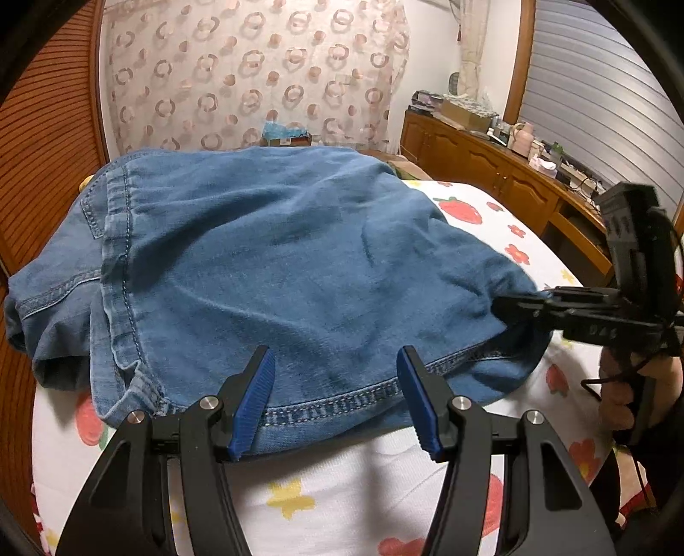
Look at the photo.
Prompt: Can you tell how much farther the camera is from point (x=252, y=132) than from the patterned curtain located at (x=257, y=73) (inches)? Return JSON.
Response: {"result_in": 11.8}

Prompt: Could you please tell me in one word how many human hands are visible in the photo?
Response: One

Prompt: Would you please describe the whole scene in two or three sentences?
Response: A blue denim garment lies on a surface covered with a white cloth patterned with strawberries and flowers, with black gripper fingers with blue pads in the foreground. On the right, a hand holds a black gripper device whose jaws are at the edge of the denim. Behind them are a patterned curtain, a wooden cabinet with assorted items on top, and a grey slatted window covering.

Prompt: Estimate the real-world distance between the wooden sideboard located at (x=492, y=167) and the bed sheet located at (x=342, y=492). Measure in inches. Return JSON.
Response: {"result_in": 64.6}

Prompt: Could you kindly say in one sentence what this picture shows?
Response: The picture shows a denim garment on a fruit-and-flower-patterned cloth in a room, with a hand-held black gripper at its right edge and another gripper's jaws in the foreground.

